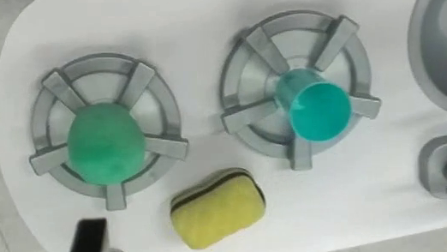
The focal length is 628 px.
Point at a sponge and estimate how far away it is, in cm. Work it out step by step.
Pixel: (218, 209)
Edge pixels: (174, 230), (258, 187)
Apparent size = sqrt((258 - 174)^2 + (230 - 187)^2) = 94 px
Actual size ≈ 8.5 cm
Depth = focal length * actual size / apparent size = 628 * 8.5 / 94 = 56.8 cm
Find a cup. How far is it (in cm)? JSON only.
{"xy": [314, 105], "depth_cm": 47.3}
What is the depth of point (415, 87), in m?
0.55
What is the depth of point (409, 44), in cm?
53.8
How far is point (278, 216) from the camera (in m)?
0.60
